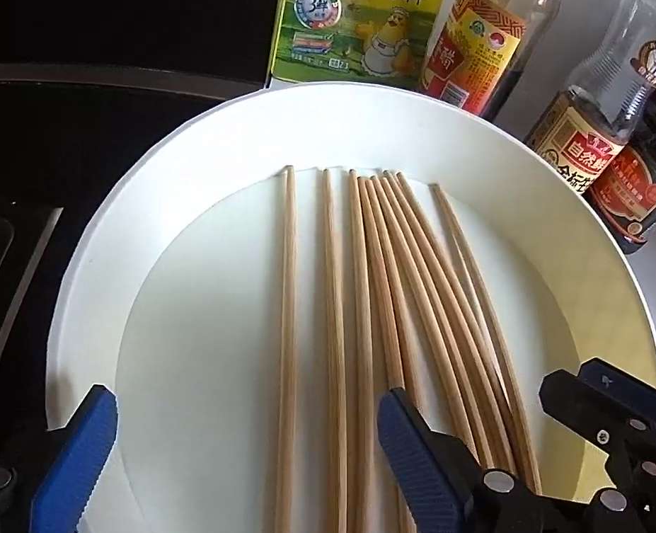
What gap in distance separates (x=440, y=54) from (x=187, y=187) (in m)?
0.199

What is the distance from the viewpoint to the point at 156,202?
17.9cm

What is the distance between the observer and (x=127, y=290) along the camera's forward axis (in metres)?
0.176

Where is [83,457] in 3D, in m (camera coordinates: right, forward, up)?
(-0.053, 0.078, -0.043)

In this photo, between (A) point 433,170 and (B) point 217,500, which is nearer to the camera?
(B) point 217,500

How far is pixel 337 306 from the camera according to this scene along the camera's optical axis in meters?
0.211

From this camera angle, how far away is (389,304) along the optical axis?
21.5 centimetres

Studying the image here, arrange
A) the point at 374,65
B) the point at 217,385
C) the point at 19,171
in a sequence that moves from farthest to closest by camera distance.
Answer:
the point at 374,65, the point at 19,171, the point at 217,385

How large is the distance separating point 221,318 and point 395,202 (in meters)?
0.124

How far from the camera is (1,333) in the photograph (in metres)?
0.181

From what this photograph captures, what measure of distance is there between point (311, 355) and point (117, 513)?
110 mm

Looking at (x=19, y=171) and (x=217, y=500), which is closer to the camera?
(x=217, y=500)

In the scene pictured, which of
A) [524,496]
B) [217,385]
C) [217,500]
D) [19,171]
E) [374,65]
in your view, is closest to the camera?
[524,496]

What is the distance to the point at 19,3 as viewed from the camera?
0.230 metres

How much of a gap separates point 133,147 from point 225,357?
0.172 m

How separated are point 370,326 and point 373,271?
0.031 m

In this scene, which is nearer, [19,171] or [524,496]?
[524,496]

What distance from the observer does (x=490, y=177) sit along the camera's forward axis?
0.844 feet

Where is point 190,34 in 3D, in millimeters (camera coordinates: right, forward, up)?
(-94, 275, 172)

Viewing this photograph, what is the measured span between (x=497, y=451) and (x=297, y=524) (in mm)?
108

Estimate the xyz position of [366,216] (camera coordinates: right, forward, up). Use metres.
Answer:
(0.022, 0.244, 0.028)

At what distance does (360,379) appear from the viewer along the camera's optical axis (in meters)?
0.196

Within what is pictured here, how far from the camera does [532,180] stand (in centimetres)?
24.4
